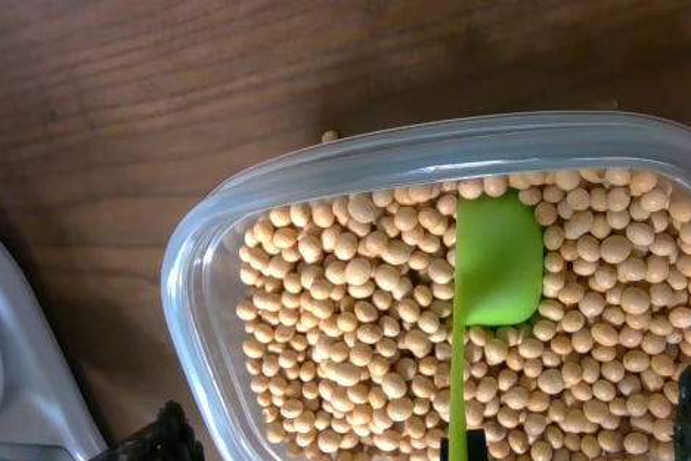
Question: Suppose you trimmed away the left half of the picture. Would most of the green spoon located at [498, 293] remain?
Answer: Yes

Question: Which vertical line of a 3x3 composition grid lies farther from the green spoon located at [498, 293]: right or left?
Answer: Left

